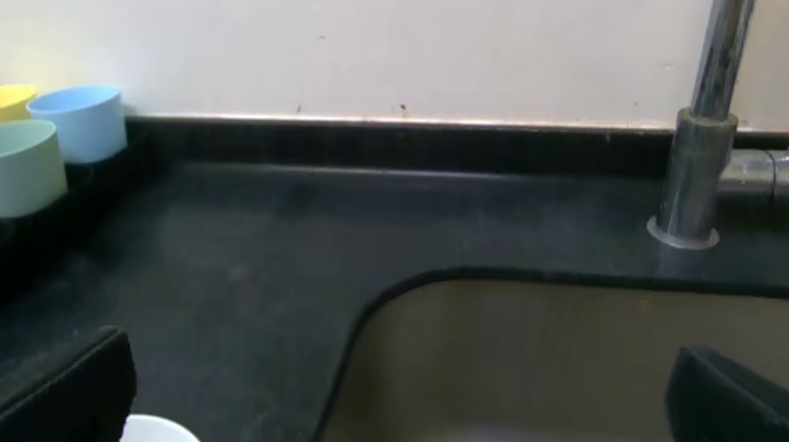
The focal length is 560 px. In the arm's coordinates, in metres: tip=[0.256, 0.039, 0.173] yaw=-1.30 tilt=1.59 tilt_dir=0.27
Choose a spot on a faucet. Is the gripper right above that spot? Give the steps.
Faucet: pixel (710, 171)
Where the gripper would land: below the image
Error right in the image ≈ 0.199 m
Error up in the image ≈ 0.276 m
Image right, in the arm's axes = (cos(yaw), sin(yaw)) = (cos(-1.30), sin(-1.30)) = (0.267, -0.964)
Image up, in the arm's axes = (-sin(yaw), cos(yaw)) = (0.964, 0.267)
Move = error right × image right + error up × image up = 0.199 × (0.267, -0.964) + 0.276 × (0.964, 0.267) = (0.319, -0.118) m
New position = tip + move = (0.256, 0.039) + (0.319, -0.118) = (0.575, -0.079) m
Distance to move = √(0.319² + (-0.118)²) = 0.340 m
Lined up (within 0.02 m)? 0.340 ≥ 0.02, so no
